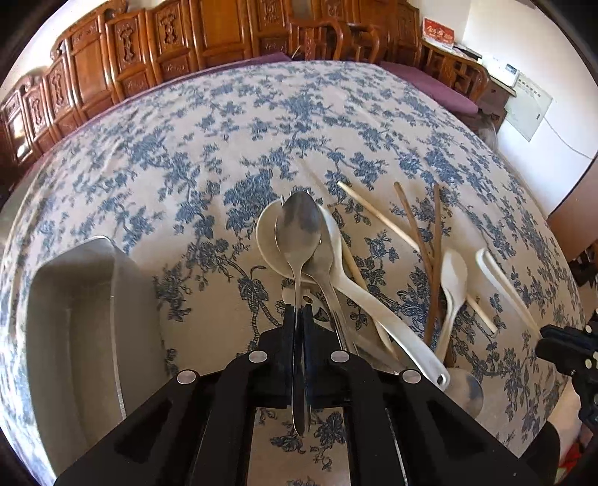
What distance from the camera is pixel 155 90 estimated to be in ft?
2.209

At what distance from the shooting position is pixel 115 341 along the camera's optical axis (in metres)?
0.080

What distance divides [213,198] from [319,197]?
94mm

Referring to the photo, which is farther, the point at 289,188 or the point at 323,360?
the point at 289,188

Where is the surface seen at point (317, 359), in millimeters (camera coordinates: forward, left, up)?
(79, -7, -39)

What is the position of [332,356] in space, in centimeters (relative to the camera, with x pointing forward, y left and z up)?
(7.8, -1.3, -3.8)

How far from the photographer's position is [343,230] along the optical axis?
0.584 ft

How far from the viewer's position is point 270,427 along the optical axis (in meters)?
0.109

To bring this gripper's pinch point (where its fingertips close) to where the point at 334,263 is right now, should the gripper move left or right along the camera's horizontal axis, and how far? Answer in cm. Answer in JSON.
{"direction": "right", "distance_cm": 2.3}

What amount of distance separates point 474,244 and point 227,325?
0.228m

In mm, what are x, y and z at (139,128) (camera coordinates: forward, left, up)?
(274, 268, 213)

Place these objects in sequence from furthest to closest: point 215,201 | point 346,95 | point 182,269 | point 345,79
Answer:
point 345,79 > point 346,95 > point 215,201 > point 182,269

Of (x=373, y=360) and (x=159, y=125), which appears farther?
(x=159, y=125)

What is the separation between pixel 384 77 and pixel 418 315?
1.800 ft

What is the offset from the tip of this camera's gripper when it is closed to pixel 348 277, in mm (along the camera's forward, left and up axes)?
(13, -32, 20)

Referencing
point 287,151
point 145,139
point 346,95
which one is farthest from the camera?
point 346,95

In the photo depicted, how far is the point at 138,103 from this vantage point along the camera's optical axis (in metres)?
0.346

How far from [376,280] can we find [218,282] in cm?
11.3

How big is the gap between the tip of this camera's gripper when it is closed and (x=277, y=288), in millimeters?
30

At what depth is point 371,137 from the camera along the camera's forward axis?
9.71 inches

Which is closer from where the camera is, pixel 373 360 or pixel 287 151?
pixel 373 360

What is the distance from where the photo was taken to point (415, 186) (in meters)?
0.207

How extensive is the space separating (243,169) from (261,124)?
0.092 metres

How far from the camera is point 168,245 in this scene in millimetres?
168

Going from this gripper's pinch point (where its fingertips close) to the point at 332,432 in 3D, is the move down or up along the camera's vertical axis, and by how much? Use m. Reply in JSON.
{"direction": "down", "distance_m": 0.074}

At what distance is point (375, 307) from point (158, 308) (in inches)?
5.84

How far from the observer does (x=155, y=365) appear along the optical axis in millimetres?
110
